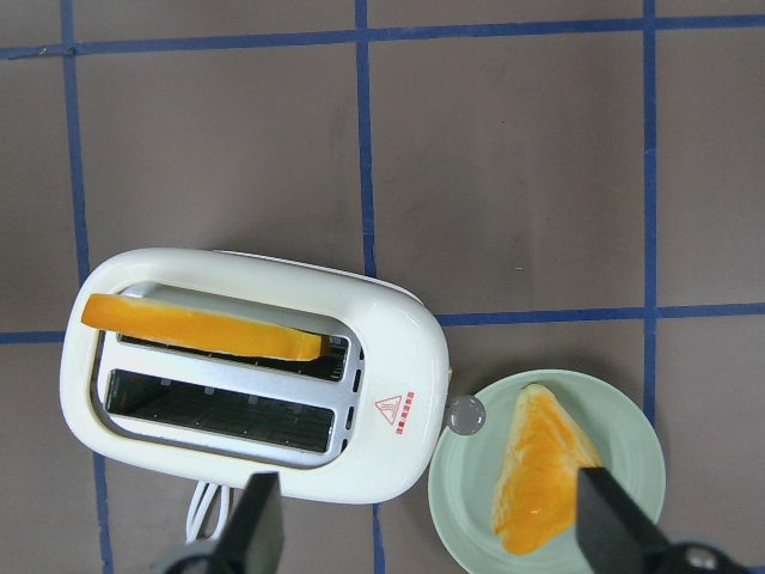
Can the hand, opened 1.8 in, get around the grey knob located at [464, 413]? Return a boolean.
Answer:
true
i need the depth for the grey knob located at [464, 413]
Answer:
around 13.2 in
